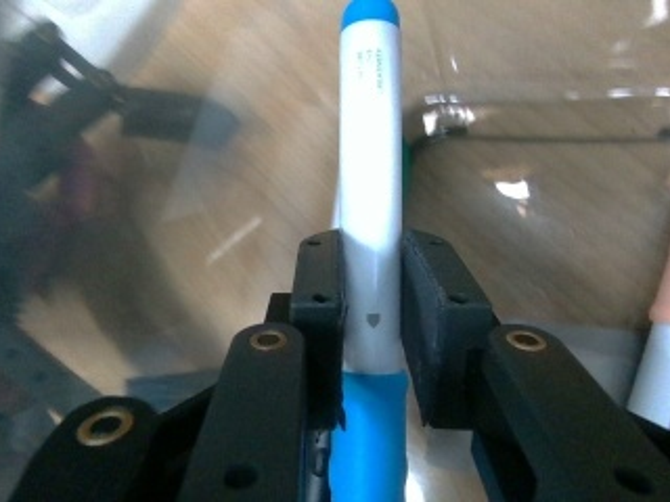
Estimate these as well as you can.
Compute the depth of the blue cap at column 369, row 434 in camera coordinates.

0.091 metres

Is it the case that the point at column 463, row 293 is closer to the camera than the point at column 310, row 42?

yes

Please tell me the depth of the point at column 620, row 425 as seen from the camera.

0.055 metres

